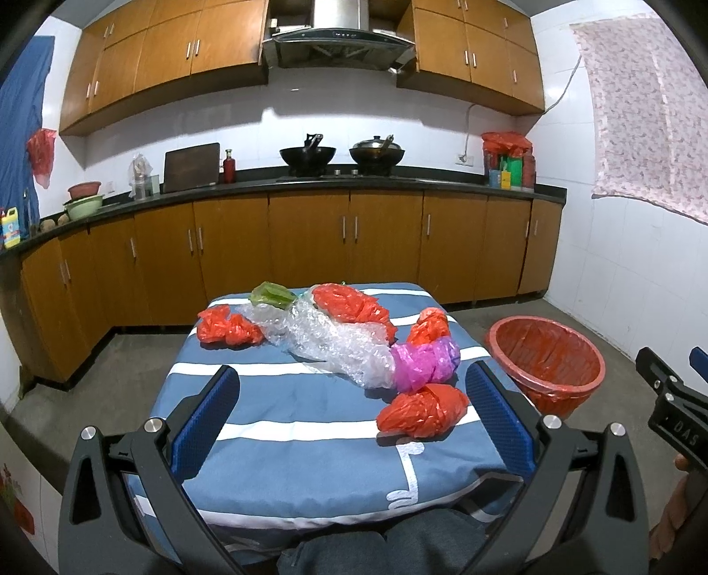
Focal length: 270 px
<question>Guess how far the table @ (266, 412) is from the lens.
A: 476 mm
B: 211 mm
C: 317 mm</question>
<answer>C: 317 mm</answer>
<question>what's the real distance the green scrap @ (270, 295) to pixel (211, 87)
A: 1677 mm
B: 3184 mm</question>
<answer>A: 1677 mm</answer>
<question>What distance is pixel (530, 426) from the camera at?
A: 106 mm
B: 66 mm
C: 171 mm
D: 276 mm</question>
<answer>B: 66 mm</answer>
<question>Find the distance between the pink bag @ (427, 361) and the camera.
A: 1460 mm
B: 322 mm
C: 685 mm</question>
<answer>B: 322 mm</answer>
